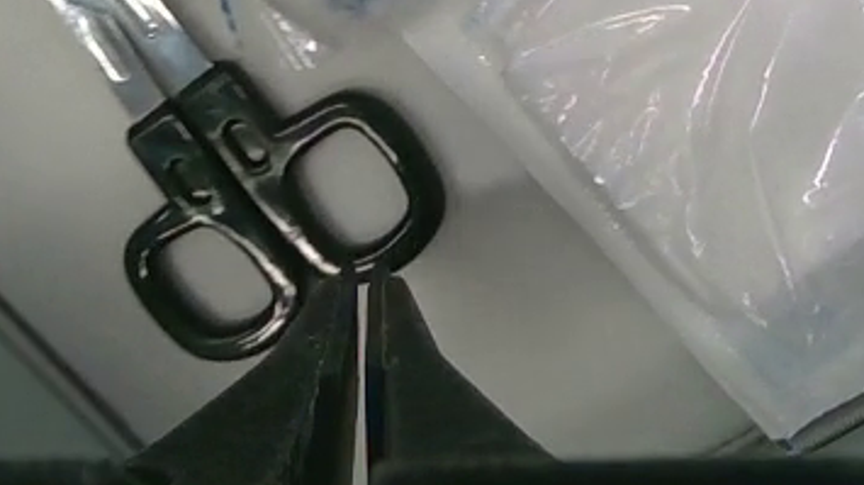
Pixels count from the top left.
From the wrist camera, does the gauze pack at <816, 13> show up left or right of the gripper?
right
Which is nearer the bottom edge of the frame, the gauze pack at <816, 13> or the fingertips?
the fingertips
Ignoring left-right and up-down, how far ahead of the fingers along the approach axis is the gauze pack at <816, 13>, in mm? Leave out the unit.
29
